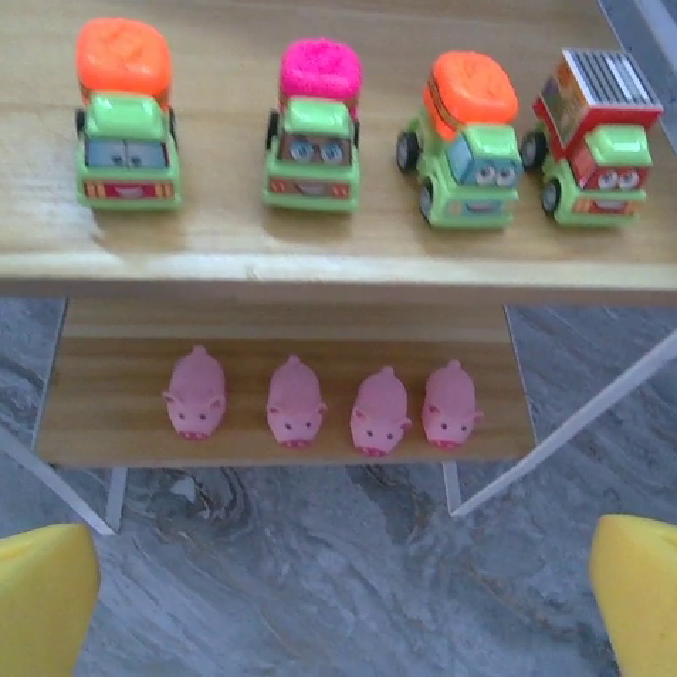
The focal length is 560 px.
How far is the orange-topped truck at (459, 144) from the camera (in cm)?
17.5
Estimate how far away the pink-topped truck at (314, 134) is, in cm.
17.7
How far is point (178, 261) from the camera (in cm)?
16.5
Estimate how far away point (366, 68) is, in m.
0.223
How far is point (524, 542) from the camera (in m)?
0.468
